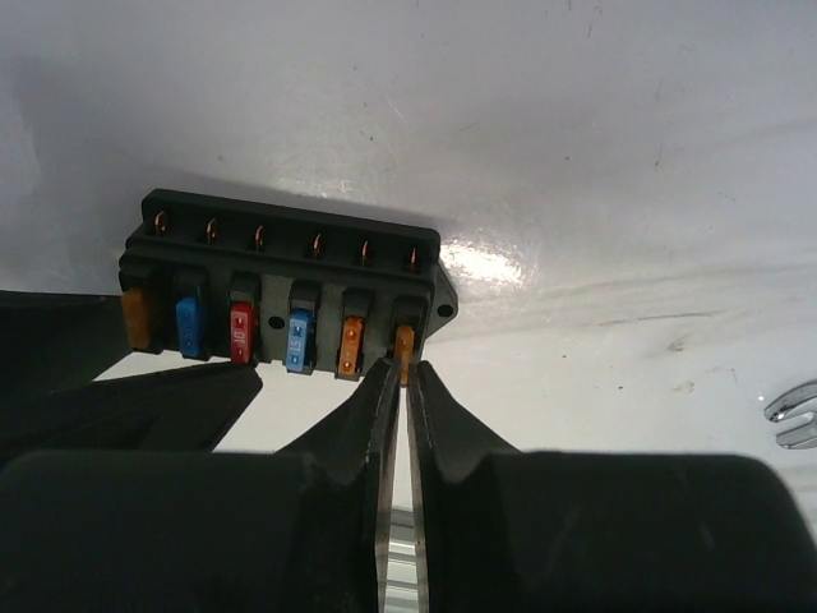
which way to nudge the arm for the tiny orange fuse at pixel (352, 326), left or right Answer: left
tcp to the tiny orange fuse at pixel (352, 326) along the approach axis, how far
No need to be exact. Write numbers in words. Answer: nine millimetres
